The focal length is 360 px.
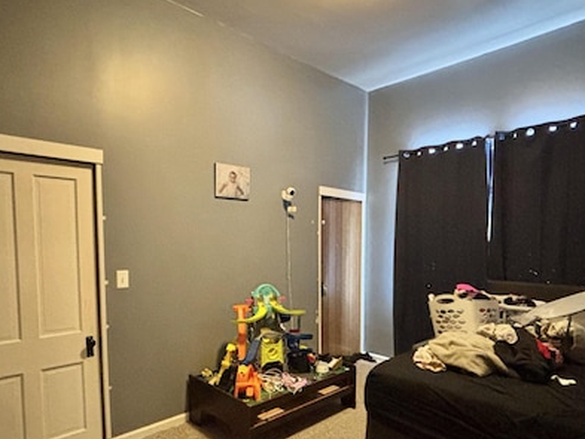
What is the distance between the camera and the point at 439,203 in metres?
3.67

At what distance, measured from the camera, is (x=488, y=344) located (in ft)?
6.50

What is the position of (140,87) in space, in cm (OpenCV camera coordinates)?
(-104, -87, 264)

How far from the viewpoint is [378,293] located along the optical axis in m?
4.18

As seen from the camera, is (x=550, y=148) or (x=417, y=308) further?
(x=417, y=308)

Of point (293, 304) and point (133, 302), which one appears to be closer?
point (133, 302)

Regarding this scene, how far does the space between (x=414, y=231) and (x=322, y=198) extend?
3.37 feet

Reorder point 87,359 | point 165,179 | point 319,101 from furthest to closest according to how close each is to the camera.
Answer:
1. point 319,101
2. point 165,179
3. point 87,359

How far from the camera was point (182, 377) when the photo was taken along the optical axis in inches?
105

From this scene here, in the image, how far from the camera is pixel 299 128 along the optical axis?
3.66 metres

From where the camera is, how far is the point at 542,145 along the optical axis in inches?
122

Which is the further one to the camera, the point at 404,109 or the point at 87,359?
the point at 404,109

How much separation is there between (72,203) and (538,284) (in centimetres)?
352

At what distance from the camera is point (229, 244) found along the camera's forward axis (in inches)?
119

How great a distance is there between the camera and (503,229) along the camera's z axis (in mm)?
3270

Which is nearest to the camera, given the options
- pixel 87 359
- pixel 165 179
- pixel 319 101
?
pixel 87 359

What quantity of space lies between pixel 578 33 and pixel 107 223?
12.5 feet

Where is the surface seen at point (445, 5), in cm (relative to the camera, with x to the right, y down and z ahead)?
(113, -153, 292)

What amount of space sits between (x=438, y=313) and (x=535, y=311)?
2.19ft

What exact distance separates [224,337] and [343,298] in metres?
1.64

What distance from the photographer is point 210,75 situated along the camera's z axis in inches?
118

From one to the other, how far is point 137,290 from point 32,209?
31.3 inches

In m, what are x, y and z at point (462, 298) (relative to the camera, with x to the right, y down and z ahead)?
(1.34, 0.64, 2.81)
